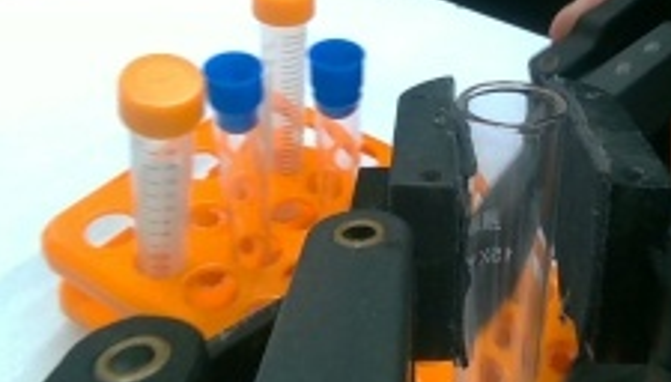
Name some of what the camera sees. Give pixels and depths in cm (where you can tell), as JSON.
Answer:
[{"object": "clear uncapped tube", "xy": [499, 216]}, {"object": "capped tubes", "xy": [237, 156], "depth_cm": 20.3}]

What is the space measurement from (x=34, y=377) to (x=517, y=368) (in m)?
0.204

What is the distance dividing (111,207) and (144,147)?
80 millimetres

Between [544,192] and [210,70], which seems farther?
[210,70]

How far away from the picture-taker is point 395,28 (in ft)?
1.535

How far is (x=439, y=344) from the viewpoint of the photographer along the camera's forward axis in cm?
8.4

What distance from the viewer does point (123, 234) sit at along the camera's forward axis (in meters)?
0.243

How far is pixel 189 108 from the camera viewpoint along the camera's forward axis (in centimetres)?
16.5

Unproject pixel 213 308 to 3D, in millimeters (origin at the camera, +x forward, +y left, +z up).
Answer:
(218, 38, -37)

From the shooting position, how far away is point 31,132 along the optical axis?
0.347m

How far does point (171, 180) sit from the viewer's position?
18.8 cm

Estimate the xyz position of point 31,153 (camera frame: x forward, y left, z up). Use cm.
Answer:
(33.5, 14.5, 1.9)

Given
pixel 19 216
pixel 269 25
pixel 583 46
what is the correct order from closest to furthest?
pixel 583 46
pixel 269 25
pixel 19 216

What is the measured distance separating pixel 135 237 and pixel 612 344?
0.170 m

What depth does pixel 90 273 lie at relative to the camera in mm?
227

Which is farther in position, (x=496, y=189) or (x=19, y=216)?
(x=19, y=216)

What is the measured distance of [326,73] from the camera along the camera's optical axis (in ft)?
0.595

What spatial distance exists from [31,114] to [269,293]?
204 mm
